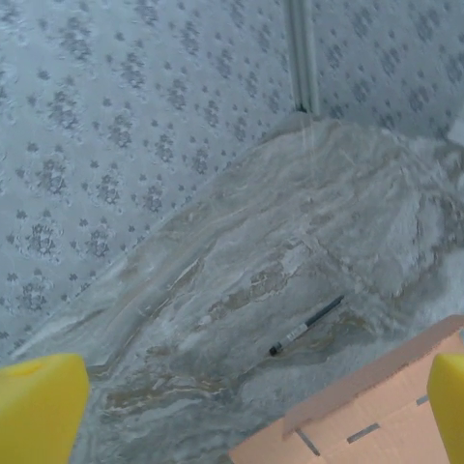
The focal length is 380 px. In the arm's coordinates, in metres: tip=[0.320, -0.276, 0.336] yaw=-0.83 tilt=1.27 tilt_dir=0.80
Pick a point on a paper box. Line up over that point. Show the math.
Paper box: pixel (391, 407)
Going straight down, the gripper lands: below the picture
Offset right in the picture ≈ 0.046 m
Offset up in the picture ≈ 0.037 m
Picture right, in the arm's axes = (cos(yaw), sin(yaw)) = (cos(-0.83), sin(-0.83)) = (0.675, -0.738)
Picture up, in the arm's axes = (-sin(yaw), cos(yaw)) = (0.738, 0.675)
Move = offset right × picture right + offset up × picture up = 0.046 × (0.675, -0.738) + 0.037 × (0.738, 0.675) = (0.058, -0.009) m
Goal = tip + move = (0.320, -0.276) + (0.058, -0.009) = (0.378, -0.285) m
Distance to move = √(0.058² + (-0.009)²) = 0.059 m
Lined up before moving (within 0.02 m)? 0.059 ≥ 0.02, so no
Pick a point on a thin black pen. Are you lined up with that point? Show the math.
Thin black pen: pixel (323, 312)
Going straight down, the gripper lands: below the picture
Offset right in the picture ≈ 0.018 m
Offset up in the picture ≈ 0.226 m
Picture right, in the arm's axes = (cos(yaw), sin(yaw)) = (cos(-0.83), sin(-0.83)) = (0.675, -0.738)
Picture up, in the arm's axes = (-sin(yaw), cos(yaw)) = (0.738, 0.675)
Move = offset right × picture right + offset up × picture up = 0.018 × (0.675, -0.738) + 0.226 × (0.738, 0.675) = (0.179, 0.139) m
Goal = tip + move = (0.320, -0.276) + (0.179, 0.139) = (0.499, -0.137) m
Distance to move = √(0.179² + 0.139²) = 0.227 m
Lined up (within 0.02 m)? 0.227 ≥ 0.02, so no
